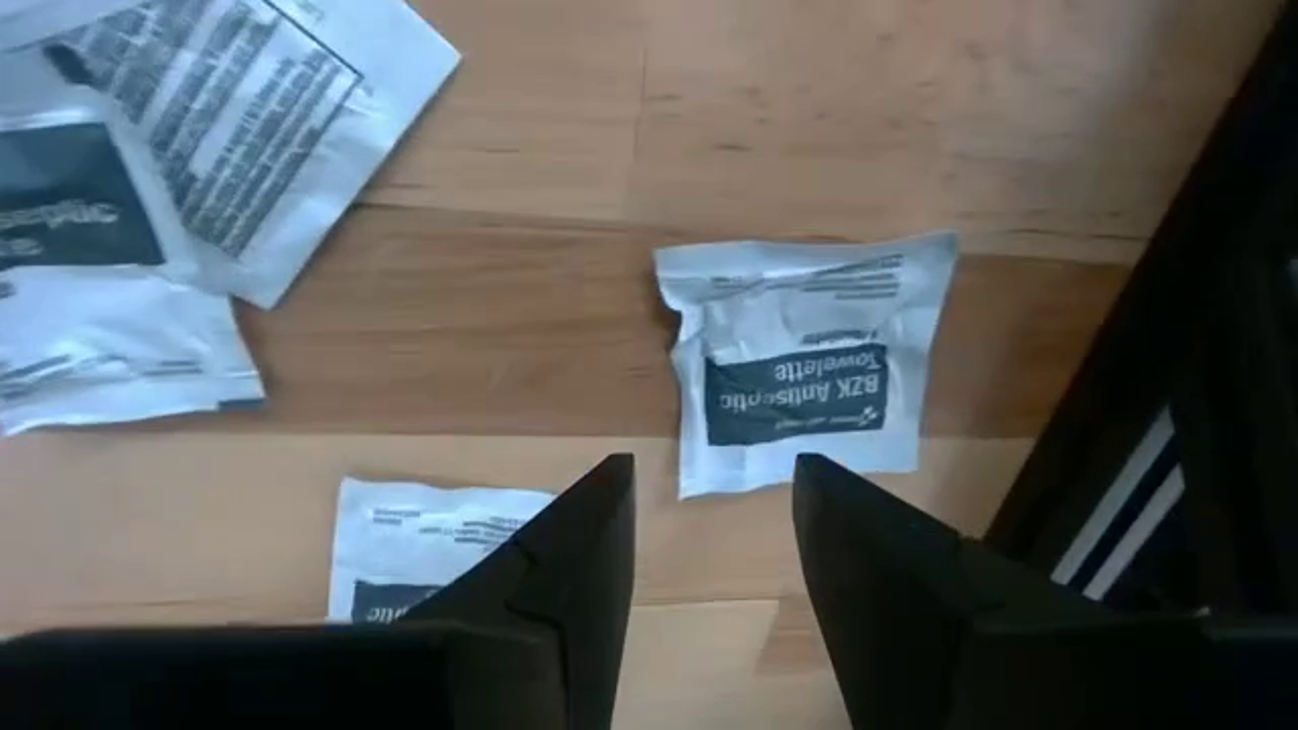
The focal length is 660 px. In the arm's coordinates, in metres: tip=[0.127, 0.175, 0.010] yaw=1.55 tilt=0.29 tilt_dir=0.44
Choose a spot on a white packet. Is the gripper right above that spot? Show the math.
White packet: pixel (808, 315)
Where the gripper would land: (701, 403)
Offset right in the picture ≈ 0.019 m
Offset up in the picture ≈ 0.017 m
Picture right, in the arm's axes = (cos(yaw), sin(yaw)) = (cos(1.55), sin(1.55)) = (0.021, 1.000)
Picture up, in the arm's axes = (-sin(yaw), cos(yaw)) = (-1.000, 0.021)
Move = offset right × picture right + offset up × picture up = 0.019 × (0.021, 1.000) + 0.017 × (-1.000, 0.021) = (-0.017, 0.019) m
Target = tip + move = (0.127, 0.175) + (-0.017, 0.019) = (0.110, 0.194) m
Length of the move = √((-0.017)² + 0.019²) = 0.025 m
Lined up (within 0.02 m)? 0.025 ≥ 0.02, so no
